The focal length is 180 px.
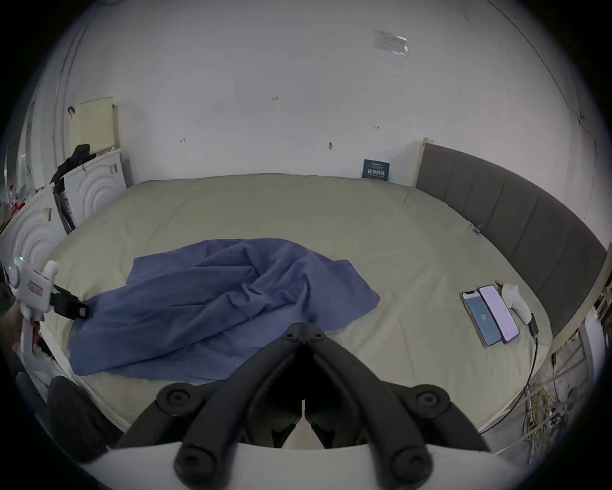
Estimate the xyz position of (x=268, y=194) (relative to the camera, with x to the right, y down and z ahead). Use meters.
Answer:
(-0.148, -0.203, 0.693)

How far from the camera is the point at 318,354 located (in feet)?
0.25

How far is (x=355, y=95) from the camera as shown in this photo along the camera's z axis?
2.573ft

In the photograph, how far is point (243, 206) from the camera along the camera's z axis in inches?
22.95

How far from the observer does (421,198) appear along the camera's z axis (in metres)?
0.75

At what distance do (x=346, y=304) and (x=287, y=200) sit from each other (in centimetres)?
46.0

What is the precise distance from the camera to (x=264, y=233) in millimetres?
448

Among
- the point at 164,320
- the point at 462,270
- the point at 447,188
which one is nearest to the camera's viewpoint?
the point at 164,320

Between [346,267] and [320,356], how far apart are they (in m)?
0.29

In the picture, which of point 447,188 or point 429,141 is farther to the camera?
point 429,141

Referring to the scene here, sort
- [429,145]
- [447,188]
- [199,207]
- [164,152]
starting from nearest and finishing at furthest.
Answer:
[199,207] → [447,188] → [429,145] → [164,152]

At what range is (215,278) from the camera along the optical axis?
11.11 inches

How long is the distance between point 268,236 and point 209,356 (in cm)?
30.3

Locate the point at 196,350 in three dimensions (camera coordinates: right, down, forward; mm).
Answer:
(-155, 149, 198)

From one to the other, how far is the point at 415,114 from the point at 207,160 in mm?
1368

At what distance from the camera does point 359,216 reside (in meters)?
0.56

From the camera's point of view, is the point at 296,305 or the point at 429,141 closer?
the point at 296,305

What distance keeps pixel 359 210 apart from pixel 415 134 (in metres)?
0.83

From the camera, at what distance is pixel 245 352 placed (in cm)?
21.0

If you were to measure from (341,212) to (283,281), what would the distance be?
0.35 m

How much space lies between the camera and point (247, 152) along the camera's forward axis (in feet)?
3.20

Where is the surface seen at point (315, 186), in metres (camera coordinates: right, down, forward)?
(0.042, -0.272, 0.805)

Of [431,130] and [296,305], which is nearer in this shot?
[296,305]
